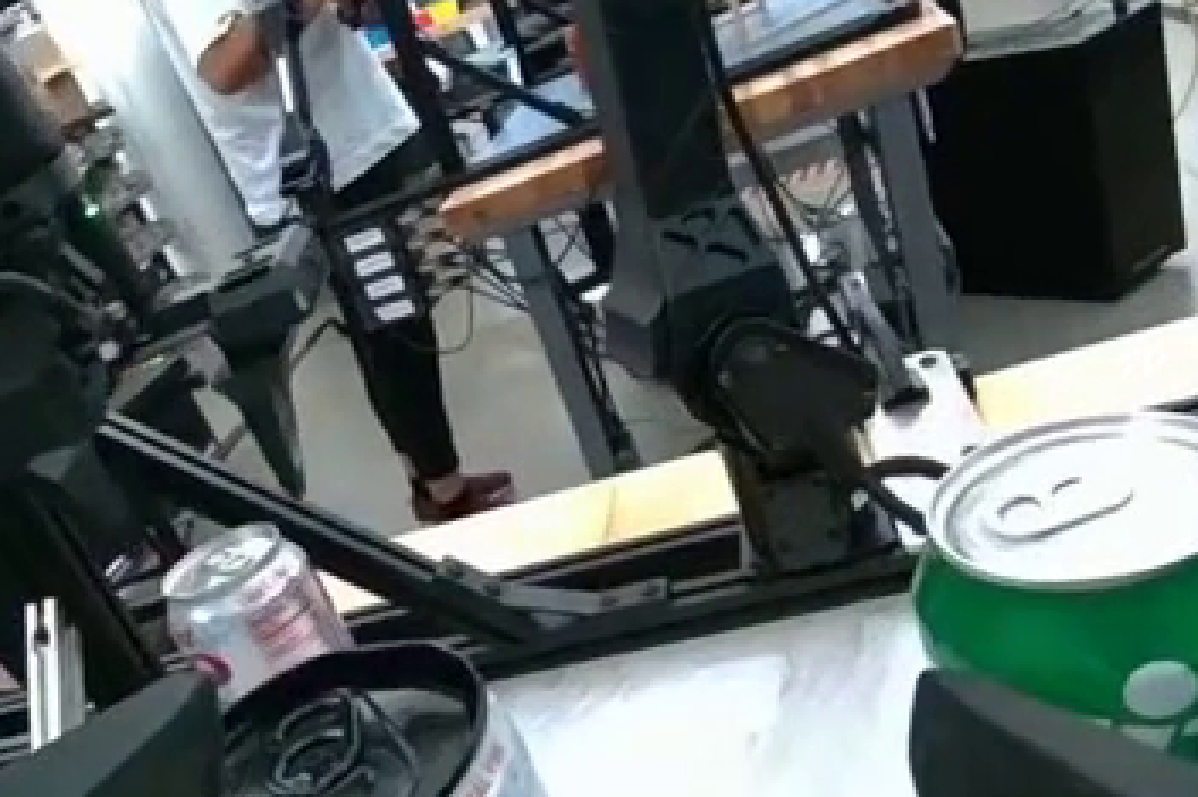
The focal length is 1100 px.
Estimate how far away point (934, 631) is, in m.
0.198
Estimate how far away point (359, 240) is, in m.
1.805
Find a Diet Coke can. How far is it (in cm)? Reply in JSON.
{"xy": [253, 621], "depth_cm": 44.6}
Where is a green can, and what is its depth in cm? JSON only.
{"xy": [1118, 573], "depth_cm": 16.9}
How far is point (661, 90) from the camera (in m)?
0.404
